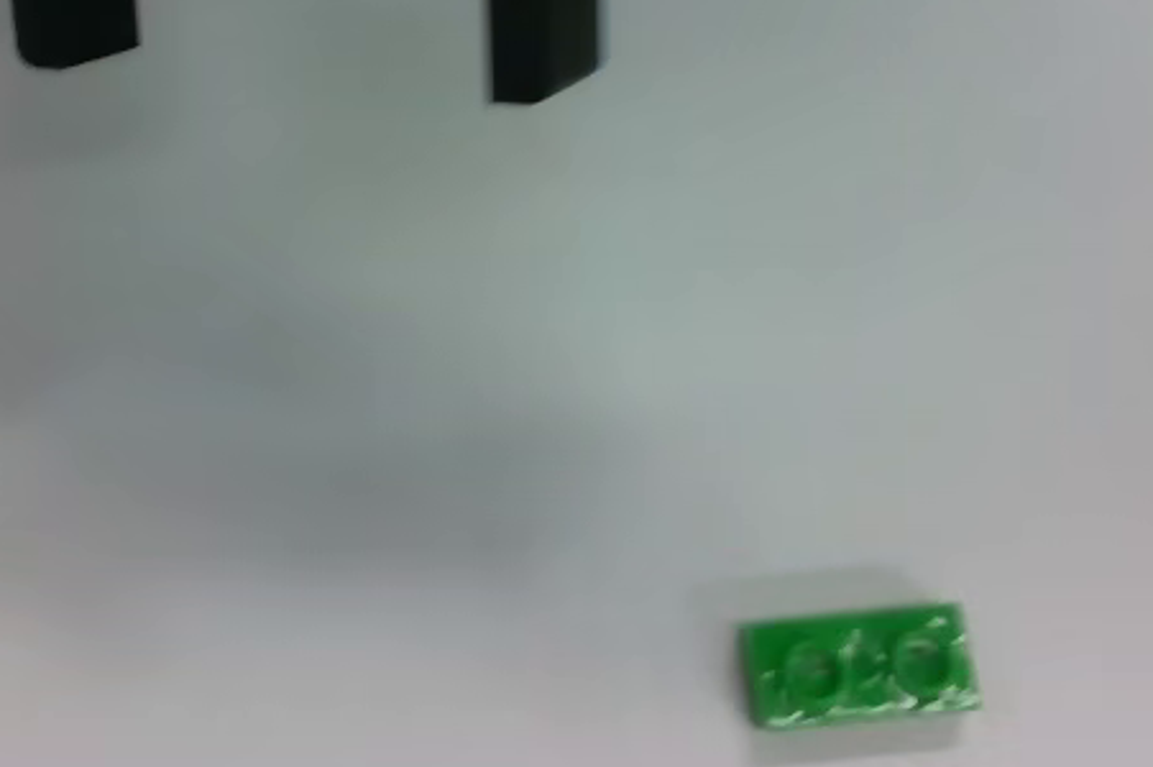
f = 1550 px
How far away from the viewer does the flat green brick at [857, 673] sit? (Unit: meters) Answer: about 0.230 m
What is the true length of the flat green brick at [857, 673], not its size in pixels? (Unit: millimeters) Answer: about 33 mm
